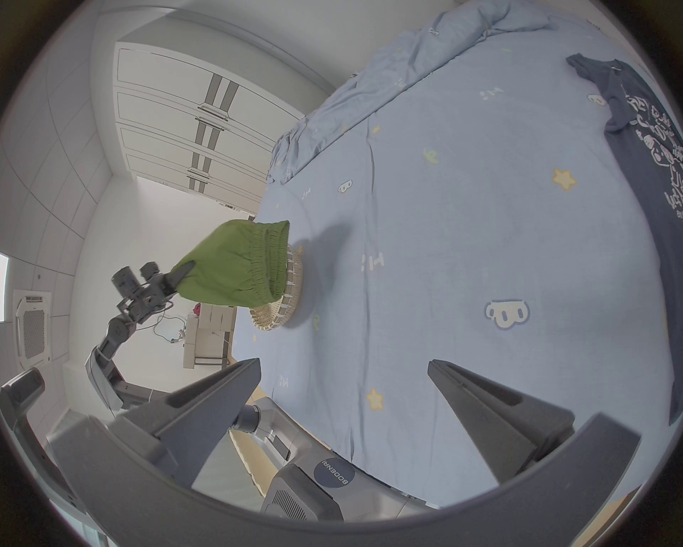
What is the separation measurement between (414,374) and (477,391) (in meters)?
0.212

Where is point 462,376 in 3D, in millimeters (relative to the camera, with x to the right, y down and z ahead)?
(53, 45, 65)

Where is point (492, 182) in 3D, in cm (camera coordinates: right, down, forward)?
(22.1, -13.2, 20.2)

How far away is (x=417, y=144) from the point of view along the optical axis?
31.6cm

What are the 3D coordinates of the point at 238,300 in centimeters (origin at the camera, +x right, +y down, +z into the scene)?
(-22.0, 5.6, 36.3)

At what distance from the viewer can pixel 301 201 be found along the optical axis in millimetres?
659

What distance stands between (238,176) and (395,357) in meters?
1.985

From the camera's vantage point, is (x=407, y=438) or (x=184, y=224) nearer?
(x=407, y=438)

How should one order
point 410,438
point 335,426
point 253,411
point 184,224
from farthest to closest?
point 184,224 → point 253,411 → point 335,426 → point 410,438

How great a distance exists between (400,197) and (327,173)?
1.124 feet

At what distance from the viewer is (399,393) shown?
238 mm

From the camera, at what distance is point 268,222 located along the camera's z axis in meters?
0.918

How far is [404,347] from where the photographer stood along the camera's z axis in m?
0.255

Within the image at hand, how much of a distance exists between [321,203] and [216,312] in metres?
2.894

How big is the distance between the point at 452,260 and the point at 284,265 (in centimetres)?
33.2

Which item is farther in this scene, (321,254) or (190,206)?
(190,206)

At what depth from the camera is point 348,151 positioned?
0.503 meters

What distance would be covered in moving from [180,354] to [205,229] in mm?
2187

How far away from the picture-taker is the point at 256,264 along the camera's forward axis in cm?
35.9

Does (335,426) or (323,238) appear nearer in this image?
(335,426)

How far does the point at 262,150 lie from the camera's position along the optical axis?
124.3 centimetres

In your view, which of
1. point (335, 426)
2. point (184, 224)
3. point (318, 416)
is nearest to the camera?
point (335, 426)

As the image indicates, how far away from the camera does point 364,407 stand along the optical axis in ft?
0.895
